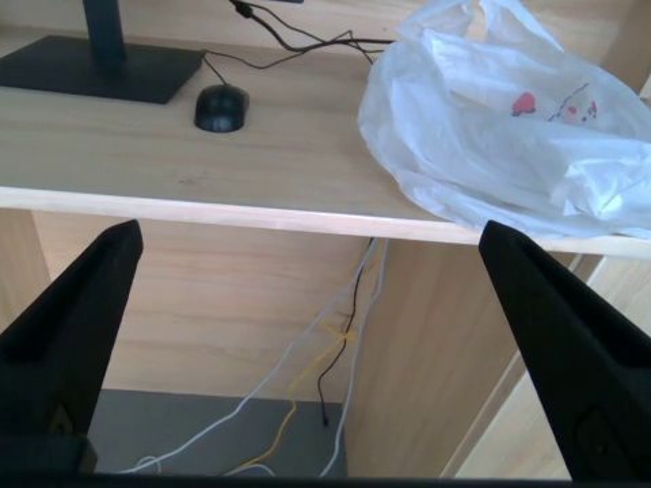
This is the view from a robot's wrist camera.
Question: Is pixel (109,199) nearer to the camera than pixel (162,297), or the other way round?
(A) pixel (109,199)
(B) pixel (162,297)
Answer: A

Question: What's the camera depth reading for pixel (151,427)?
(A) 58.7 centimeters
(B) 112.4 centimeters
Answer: B

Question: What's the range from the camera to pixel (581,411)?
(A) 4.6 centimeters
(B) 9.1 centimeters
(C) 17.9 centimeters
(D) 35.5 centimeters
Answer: B

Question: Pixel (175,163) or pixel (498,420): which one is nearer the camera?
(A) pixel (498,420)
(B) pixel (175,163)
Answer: B

